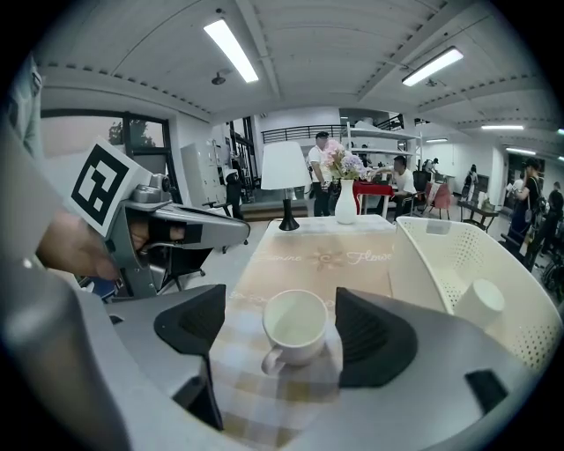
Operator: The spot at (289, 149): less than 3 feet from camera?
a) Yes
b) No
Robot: a)
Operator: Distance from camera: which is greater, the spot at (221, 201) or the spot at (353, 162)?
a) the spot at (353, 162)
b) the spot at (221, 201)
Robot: b)
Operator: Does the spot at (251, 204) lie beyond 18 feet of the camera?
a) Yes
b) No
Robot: b)
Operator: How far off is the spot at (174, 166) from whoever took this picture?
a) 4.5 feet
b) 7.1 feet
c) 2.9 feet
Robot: b)
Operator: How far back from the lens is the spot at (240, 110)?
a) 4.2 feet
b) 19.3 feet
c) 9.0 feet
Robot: c)
